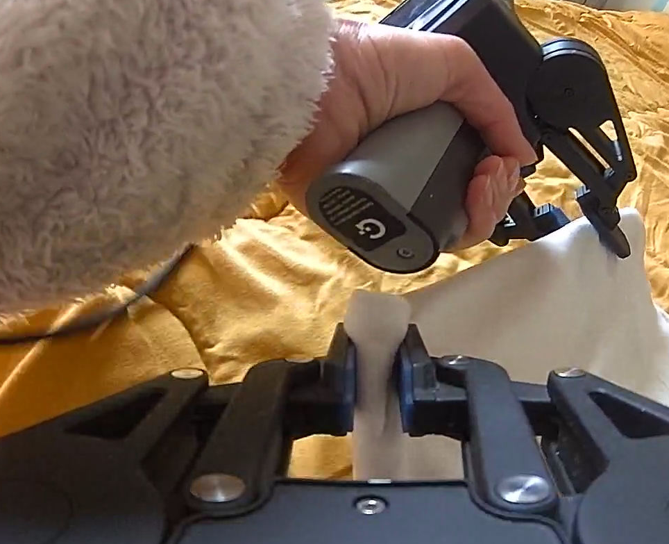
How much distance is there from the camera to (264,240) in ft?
0.84

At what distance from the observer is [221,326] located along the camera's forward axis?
21.4cm

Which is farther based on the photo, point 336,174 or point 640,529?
point 336,174

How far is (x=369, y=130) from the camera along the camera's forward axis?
136 mm

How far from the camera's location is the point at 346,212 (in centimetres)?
13.3

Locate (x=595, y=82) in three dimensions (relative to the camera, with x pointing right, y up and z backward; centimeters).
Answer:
(11.1, 7.9, -19.0)

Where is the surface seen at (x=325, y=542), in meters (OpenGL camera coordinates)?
(-0.001, -0.030, -0.052)

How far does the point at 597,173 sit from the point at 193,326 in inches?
7.77

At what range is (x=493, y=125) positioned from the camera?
15.4cm

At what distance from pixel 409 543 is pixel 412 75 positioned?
4.66 inches

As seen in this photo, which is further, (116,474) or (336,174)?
(336,174)

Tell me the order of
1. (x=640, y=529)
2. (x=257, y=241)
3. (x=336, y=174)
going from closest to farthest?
(x=640, y=529)
(x=336, y=174)
(x=257, y=241)

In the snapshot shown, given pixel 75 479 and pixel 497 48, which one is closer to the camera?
pixel 75 479

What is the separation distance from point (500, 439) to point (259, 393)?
0.129 ft

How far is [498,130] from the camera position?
15.5 cm

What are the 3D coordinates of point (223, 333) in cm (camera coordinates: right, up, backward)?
(-4.6, -2.6, -21.2)

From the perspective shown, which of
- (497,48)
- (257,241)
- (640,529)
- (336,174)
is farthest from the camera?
(257,241)

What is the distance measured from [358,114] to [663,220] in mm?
465

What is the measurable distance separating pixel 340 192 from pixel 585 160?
151mm

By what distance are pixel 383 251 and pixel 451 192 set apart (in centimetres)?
2.6

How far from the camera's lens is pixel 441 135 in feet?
0.46

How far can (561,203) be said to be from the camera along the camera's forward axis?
41.3 centimetres

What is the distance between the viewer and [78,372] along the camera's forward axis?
18.0 centimetres
